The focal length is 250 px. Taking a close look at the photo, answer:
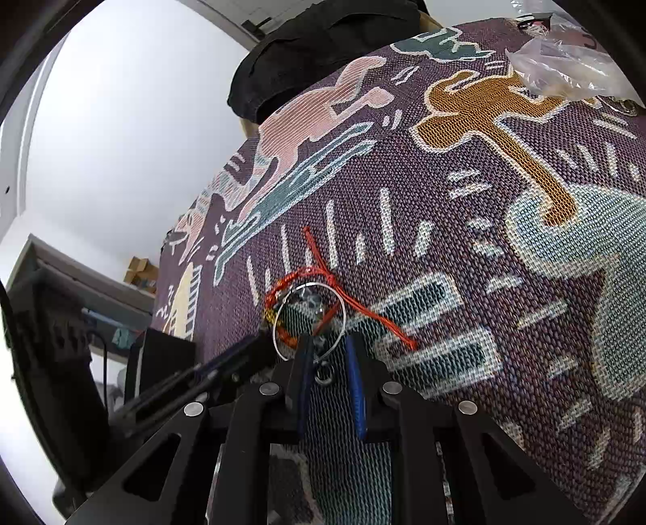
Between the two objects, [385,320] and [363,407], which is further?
[385,320]

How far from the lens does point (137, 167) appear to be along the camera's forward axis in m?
1.28

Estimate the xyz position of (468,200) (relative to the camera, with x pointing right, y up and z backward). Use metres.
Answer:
(0.077, 0.042, -0.115)

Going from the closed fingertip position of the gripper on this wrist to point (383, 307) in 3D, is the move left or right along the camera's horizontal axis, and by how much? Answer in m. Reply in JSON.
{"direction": "right", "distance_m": 0.028}

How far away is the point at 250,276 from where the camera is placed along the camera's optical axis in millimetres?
216

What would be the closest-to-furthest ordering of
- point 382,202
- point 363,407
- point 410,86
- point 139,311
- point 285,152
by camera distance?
1. point 363,407
2. point 382,202
3. point 410,86
4. point 285,152
5. point 139,311

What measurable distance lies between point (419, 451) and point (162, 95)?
70.79 inches

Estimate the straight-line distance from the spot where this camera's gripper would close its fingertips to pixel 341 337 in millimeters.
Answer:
9

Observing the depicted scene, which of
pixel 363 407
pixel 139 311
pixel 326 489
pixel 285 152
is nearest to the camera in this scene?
pixel 363 407

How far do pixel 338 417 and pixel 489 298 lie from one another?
92mm

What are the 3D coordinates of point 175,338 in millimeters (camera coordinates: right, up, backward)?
(-159, -63, -221)

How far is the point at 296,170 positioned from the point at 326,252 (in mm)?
129

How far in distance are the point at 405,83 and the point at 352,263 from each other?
8.74 inches

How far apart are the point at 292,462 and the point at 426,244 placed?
0.14m

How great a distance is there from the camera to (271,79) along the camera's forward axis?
37.4 centimetres

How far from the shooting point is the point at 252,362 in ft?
0.45

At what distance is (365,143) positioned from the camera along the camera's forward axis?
0.629 feet

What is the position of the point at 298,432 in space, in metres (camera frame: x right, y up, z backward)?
(-0.009, -0.047, -0.065)

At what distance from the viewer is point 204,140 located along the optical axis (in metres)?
1.30

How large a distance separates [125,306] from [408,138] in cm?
305.7

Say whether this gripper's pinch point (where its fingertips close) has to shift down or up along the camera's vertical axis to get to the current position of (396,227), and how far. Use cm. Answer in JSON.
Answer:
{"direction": "up", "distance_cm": 6.6}

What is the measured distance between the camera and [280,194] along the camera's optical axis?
0.24 m

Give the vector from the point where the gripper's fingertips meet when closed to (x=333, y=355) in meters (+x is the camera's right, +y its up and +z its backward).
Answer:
(0.002, -0.005, -0.001)

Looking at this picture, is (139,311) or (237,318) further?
(139,311)

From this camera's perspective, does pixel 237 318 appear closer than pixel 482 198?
No

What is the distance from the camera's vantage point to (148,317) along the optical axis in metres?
2.36

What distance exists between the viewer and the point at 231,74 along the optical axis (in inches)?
39.31
